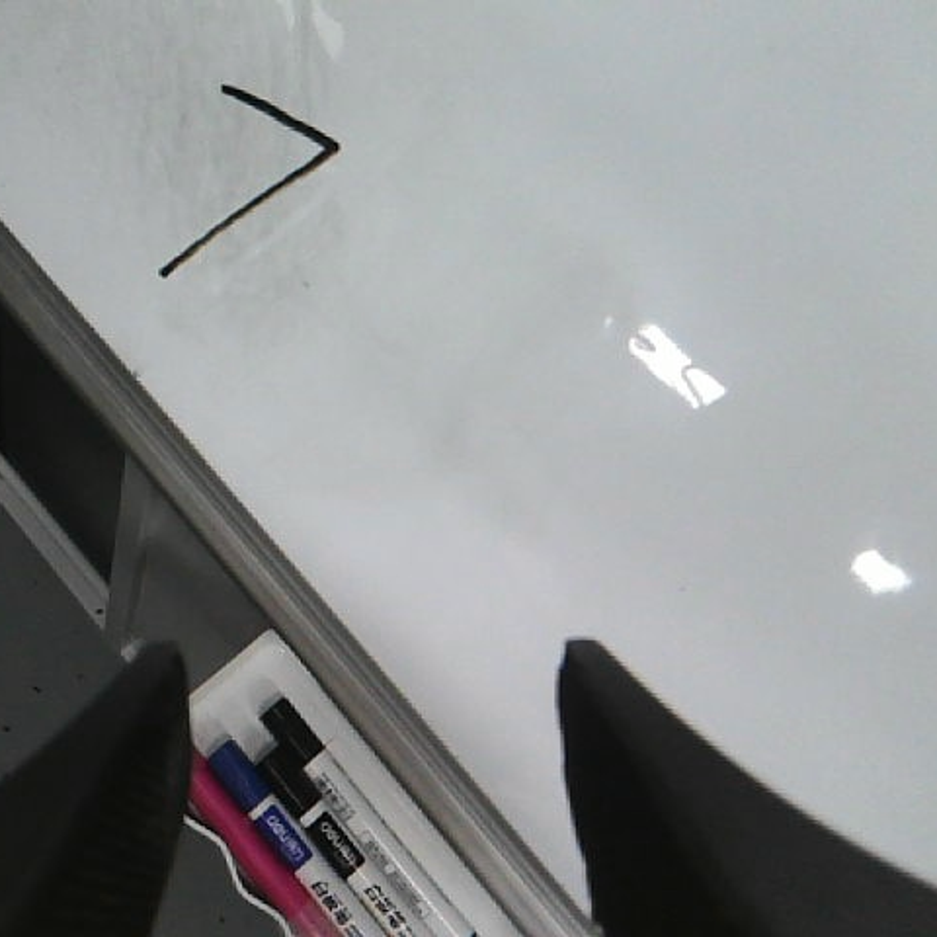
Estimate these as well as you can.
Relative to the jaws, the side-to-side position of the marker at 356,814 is one centimetre left.
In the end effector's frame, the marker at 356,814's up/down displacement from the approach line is twenty-four centimetres down.
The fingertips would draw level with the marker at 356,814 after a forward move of twenty-five centimetres.
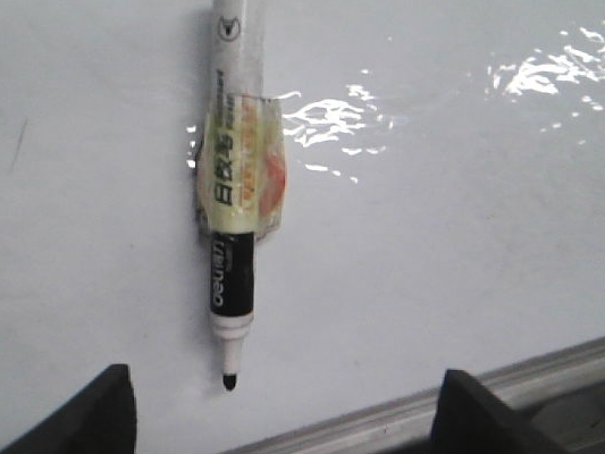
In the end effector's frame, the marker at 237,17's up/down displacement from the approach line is eight centimetres up.
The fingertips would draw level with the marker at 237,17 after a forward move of seven centimetres.
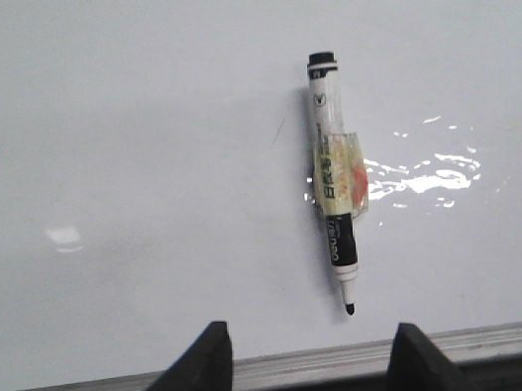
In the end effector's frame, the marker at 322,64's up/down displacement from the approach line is six centimetres up.
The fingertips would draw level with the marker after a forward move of fifteen centimetres.
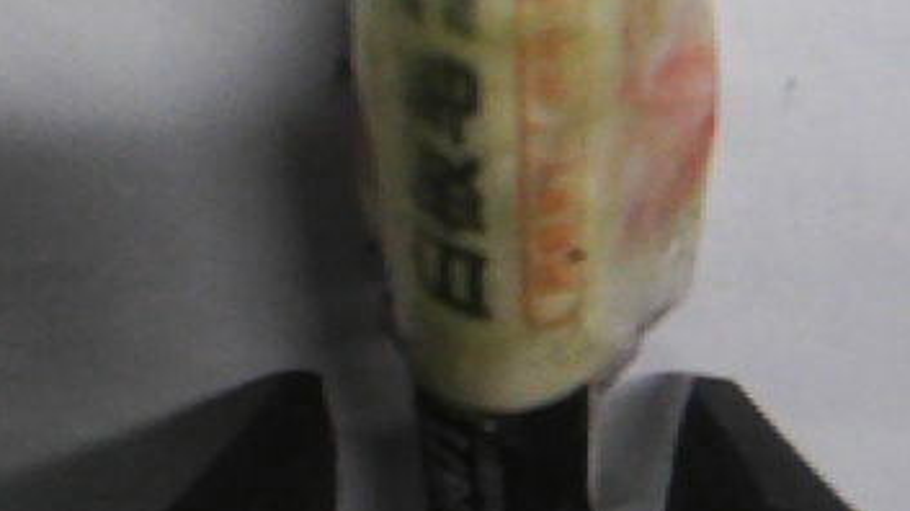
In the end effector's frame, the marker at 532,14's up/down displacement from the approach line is five centimetres up.
